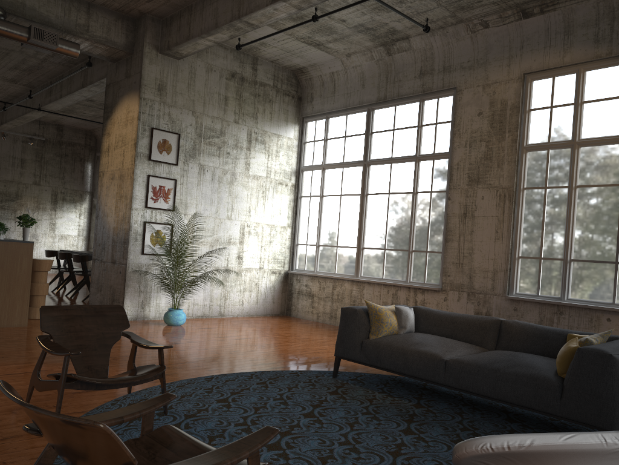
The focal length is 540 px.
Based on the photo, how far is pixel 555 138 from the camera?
307 inches

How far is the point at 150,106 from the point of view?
9324mm

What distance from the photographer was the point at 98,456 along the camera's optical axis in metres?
1.89

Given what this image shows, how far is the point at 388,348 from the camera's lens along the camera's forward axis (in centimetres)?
554

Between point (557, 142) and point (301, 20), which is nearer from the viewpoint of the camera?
point (557, 142)

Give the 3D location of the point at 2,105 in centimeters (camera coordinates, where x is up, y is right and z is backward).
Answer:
(449, -959, -1671)

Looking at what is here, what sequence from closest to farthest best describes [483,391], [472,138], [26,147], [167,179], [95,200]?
[483,391] → [472,138] → [167,179] → [26,147] → [95,200]

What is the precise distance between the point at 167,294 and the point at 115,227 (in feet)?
5.36

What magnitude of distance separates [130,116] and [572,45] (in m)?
7.14

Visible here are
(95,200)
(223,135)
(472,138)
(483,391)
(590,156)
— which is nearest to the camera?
(483,391)

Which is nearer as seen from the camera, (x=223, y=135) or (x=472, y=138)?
(x=472, y=138)

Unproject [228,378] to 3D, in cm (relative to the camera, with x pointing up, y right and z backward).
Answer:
(-136, -86, -570)

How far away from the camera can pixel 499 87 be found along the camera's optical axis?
8401mm

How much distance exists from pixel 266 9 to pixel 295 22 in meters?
1.88

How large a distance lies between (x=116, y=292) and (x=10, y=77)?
7803mm

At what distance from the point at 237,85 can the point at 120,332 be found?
23.2 ft

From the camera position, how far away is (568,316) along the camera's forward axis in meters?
7.45

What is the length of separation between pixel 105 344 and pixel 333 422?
2.05m

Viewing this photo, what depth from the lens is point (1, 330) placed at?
748 cm

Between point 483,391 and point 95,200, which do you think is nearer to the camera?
point 483,391

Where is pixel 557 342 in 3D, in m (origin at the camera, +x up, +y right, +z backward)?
(-0.88, 2.36, -5.10)

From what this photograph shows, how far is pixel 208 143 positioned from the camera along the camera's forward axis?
33.4 ft

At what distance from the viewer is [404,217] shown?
9659 mm
